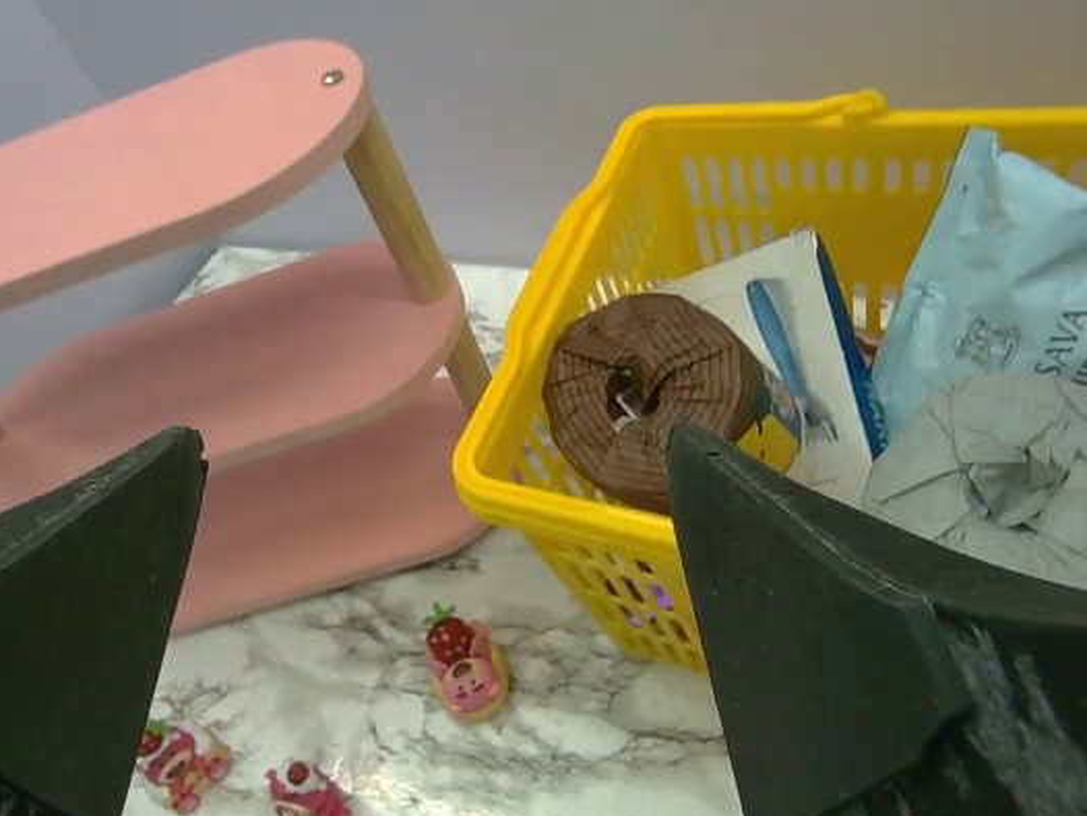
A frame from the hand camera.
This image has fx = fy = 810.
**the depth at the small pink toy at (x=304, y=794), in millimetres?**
501 millimetres or so.

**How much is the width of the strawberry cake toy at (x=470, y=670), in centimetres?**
Something like 5.0 centimetres.

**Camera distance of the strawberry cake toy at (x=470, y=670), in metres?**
Somewhere near 0.538 metres.

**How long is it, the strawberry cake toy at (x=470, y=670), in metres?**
I make the strawberry cake toy at (x=470, y=670) about 0.074 metres.

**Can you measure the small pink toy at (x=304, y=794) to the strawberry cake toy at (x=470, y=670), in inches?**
approx 5.0 inches

